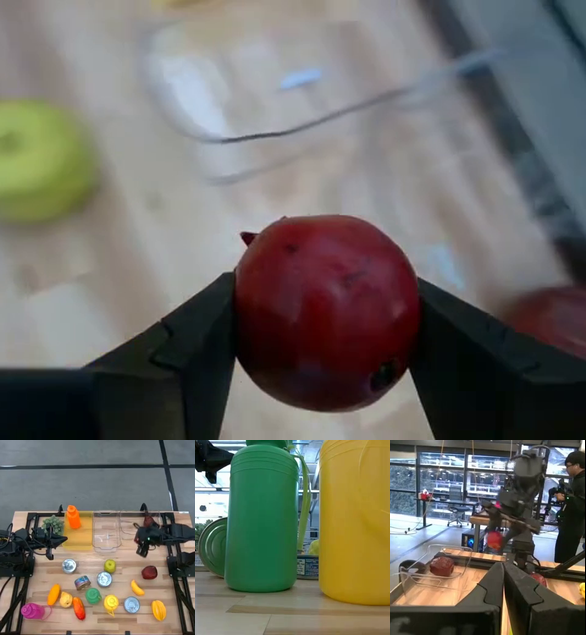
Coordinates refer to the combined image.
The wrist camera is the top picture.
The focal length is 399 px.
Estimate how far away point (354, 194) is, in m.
0.327
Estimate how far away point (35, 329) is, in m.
0.263
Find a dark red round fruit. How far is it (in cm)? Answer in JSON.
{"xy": [326, 311], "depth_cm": 7.8}
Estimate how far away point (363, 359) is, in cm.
7.8
